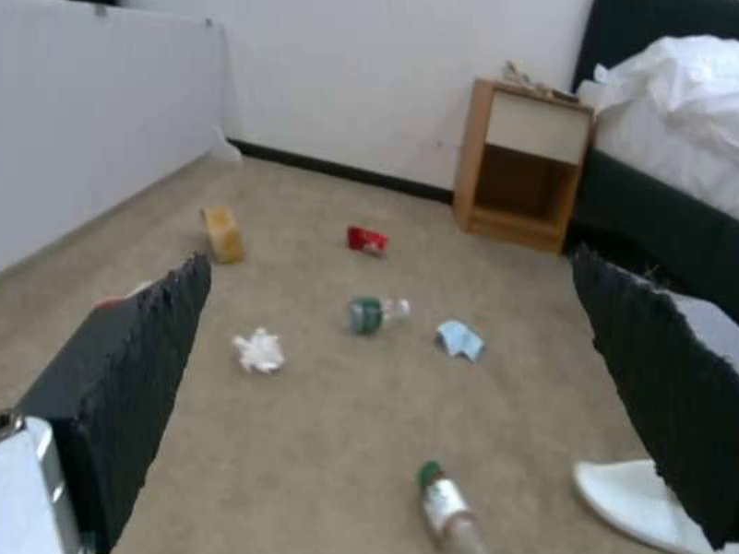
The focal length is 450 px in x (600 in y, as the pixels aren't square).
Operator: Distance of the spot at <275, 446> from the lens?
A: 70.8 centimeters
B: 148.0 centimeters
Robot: A
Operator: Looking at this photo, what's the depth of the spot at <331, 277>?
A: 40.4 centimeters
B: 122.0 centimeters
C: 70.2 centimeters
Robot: B
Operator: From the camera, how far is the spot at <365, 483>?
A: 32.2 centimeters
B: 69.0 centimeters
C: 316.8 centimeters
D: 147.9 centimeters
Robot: B
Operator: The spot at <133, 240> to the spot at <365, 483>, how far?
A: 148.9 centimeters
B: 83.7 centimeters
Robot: B
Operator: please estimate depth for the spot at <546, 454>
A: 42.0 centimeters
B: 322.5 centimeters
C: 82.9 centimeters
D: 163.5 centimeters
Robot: C
